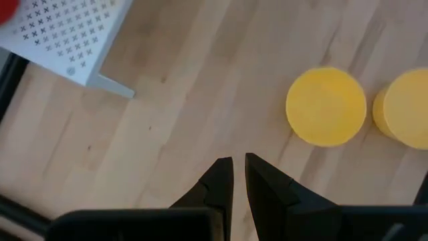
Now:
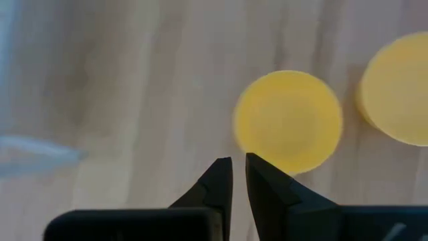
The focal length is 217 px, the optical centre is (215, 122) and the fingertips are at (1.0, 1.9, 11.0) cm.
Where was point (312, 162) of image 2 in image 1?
[336, 140]
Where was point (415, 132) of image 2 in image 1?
[412, 138]
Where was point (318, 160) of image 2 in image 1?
[341, 140]
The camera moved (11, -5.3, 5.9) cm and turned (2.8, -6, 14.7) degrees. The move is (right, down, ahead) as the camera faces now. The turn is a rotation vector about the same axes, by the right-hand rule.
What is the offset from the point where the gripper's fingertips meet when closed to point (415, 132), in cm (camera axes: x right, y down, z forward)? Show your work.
Match in image 1: (412, 138)
Lens distortion: small
Corrected for the turn = (412, 138) rotated by (-2.8, 6, -14.7) degrees = (456, 92)
Shift in x = 456 - 415 = 41 px
Pixels from centre = 456 - 215 = 241 px
Depth = (focal length × move right - pixels from centre × move ahead) / shift = (217 × 11 - 241 × 5.9) / 41 = (2387 - 1421.9) / 41 = 965.1 / 41 = 23.5 cm
Right of the camera ≈ 21.9 cm
Down from the camera ≈ 1.0 cm
Offset = (right, down, depth) - fingertips = (21.9, 1.0, 23.5) - (1.0, 1.9, 11.0) = (20.9, -0.9, 12.5) cm
If I closed now, would that point be between the fingertips? no
